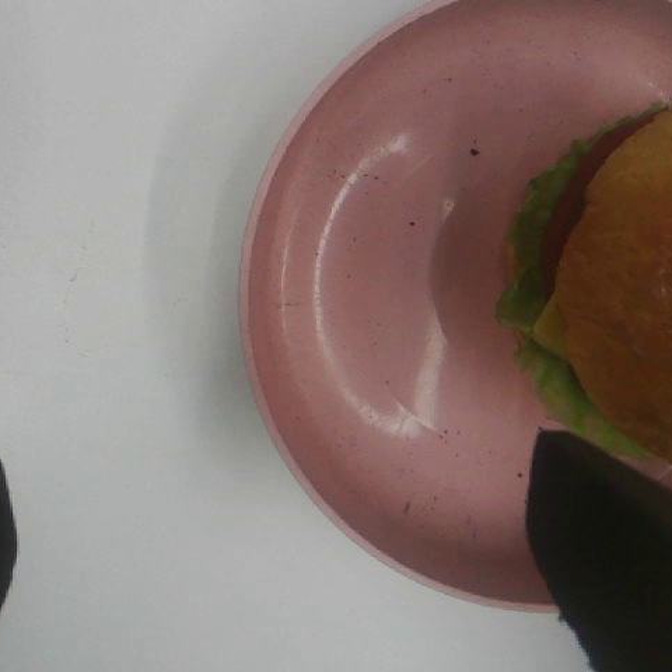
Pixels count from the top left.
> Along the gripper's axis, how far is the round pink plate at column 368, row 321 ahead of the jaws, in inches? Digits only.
4.4
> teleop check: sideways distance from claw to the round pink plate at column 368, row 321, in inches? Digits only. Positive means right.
1.5
